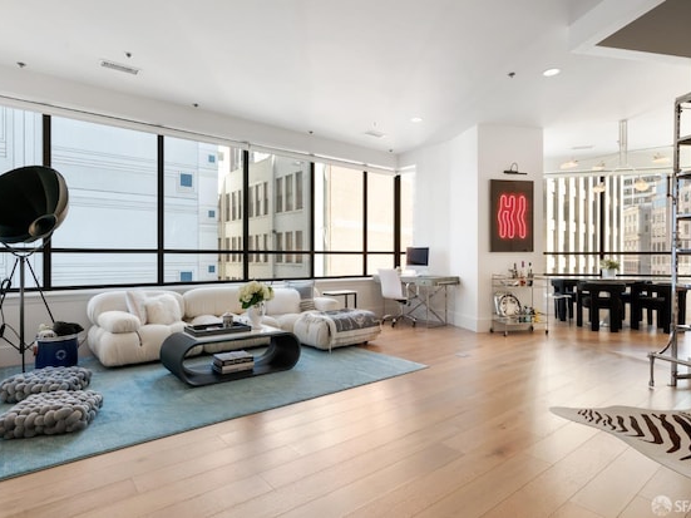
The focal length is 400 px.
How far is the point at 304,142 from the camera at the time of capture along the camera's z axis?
6.72 meters

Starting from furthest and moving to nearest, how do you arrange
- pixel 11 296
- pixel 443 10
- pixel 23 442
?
pixel 11 296
pixel 443 10
pixel 23 442

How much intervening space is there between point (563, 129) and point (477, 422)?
18.1 feet

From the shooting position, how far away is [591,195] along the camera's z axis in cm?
843

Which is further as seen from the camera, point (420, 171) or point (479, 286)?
point (420, 171)

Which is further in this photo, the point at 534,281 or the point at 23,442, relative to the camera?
the point at 534,281

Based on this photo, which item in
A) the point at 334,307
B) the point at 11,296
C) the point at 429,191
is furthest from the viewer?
the point at 429,191

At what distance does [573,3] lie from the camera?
331 cm

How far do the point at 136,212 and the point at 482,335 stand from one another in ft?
17.1

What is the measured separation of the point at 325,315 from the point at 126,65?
3608 millimetres

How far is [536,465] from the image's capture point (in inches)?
89.0

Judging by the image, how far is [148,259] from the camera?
5.45 m

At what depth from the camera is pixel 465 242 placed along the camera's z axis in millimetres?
6527

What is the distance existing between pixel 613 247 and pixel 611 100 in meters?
3.82

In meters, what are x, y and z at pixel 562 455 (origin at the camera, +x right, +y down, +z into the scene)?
(1.25, 1.14, 2.37)

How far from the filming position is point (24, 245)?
4551 mm

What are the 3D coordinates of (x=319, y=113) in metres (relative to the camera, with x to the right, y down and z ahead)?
(-0.38, -2.08, 5.77)

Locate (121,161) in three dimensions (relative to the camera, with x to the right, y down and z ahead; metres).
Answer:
(-3.02, -1.32, 5.37)

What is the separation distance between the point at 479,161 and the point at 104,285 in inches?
217

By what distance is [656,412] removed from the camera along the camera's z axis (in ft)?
10.0

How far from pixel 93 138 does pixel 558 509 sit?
19.6 ft

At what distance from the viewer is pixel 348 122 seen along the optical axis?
6151 mm
